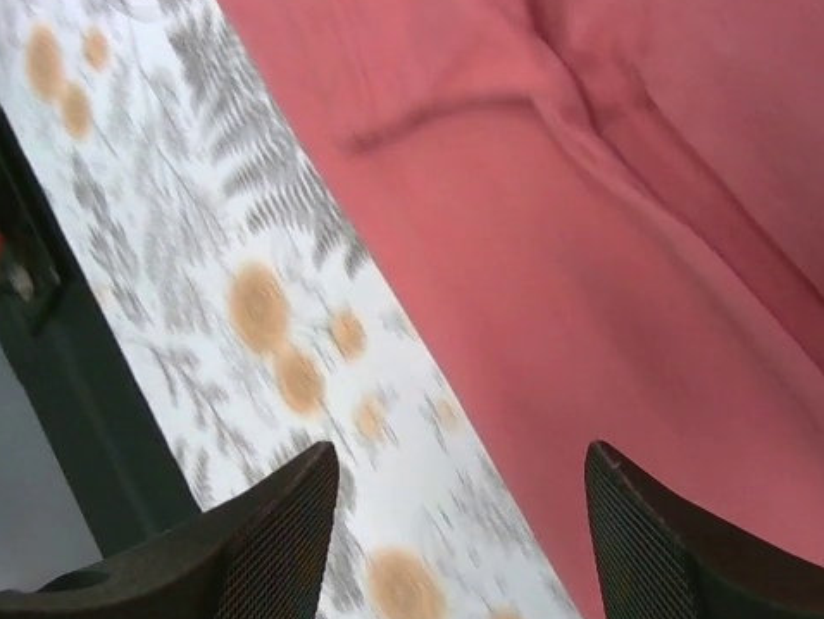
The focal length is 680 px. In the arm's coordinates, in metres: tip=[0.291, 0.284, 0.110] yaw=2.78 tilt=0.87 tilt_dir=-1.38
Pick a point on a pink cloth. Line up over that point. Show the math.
Pink cloth: at (681, 199)
Going straight down, the gripper lands at: (610, 389)
Gap right in the picture: about 0.021 m
Gap up in the picture: about 0.060 m
Picture right, in the arm's axes = (cos(yaw), sin(yaw)) = (cos(2.78), sin(2.78)) = (-0.935, 0.354)
Picture up, in the arm's axes = (-sin(yaw), cos(yaw)) = (-0.354, -0.935)
Move = gap right * picture right + gap up * picture up = 0.021 * (-0.935, 0.354) + 0.060 * (-0.354, -0.935) = (-0.041, -0.049) m
New position = tip + move = (0.291, 0.284) + (-0.041, -0.049) = (0.250, 0.235) m
Distance to move = sqrt((-0.041)^2 + (-0.049)^2) = 0.064 m
Already lined up (within 0.02 m)? 0.064 >= 0.02, so no
